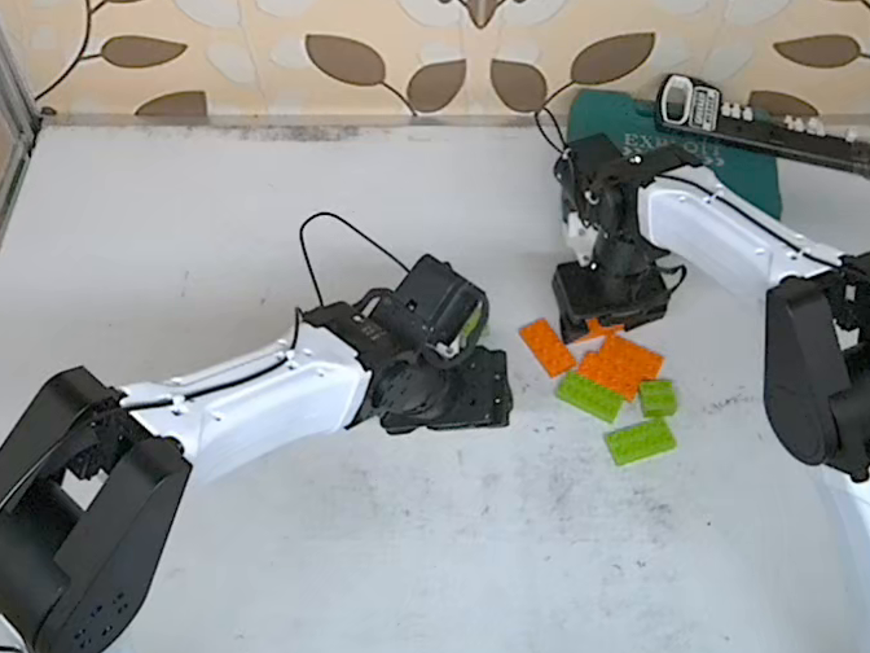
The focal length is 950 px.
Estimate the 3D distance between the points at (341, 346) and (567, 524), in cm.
38.0
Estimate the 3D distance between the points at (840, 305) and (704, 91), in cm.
55.3
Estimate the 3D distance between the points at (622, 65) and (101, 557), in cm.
90.0
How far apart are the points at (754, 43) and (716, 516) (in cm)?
58.1
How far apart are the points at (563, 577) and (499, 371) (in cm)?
20.8
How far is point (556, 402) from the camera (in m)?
0.98
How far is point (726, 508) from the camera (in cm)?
90.9
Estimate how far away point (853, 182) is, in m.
1.10
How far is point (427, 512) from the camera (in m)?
0.91
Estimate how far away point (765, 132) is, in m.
1.13
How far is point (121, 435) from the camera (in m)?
0.51
